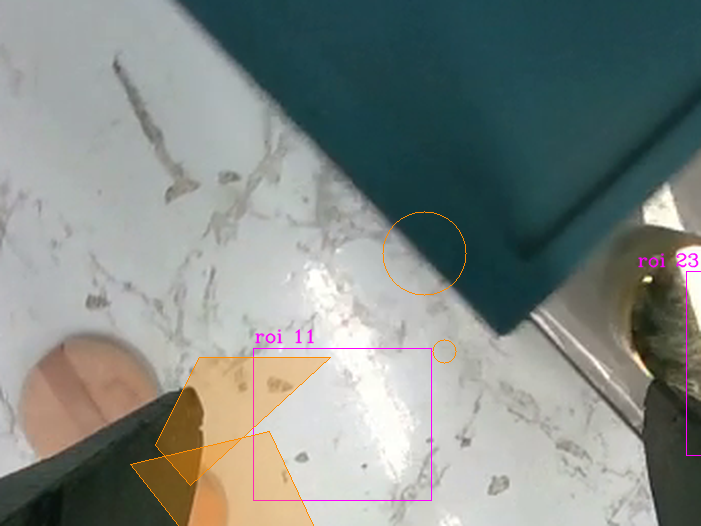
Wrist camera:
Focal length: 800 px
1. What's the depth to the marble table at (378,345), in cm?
Approximately 33.8 cm.
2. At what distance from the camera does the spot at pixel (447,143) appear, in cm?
Close to 16.9 cm.
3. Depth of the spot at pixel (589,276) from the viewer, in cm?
32.3 cm or so.
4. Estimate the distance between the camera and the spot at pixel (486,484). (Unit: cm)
The camera is 33.9 cm from the spot at pixel (486,484).
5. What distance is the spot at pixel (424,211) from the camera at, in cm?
Estimated at 17.1 cm.
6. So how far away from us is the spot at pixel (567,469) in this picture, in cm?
I'd say 33.3 cm.
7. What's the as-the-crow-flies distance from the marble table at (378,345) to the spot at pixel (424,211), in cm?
My estimate is 17.4 cm.
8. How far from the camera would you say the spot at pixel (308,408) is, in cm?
It's about 34.6 cm away.
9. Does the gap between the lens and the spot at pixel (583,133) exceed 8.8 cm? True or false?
True.
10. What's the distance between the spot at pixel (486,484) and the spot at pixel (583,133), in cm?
Roughly 21.3 cm.
